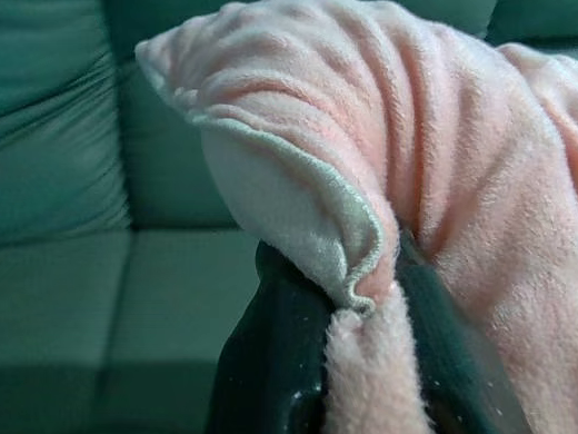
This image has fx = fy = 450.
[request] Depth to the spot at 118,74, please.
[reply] 24.8 inches
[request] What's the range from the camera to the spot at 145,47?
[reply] 7.1 inches
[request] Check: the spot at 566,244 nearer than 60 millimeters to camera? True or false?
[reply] false
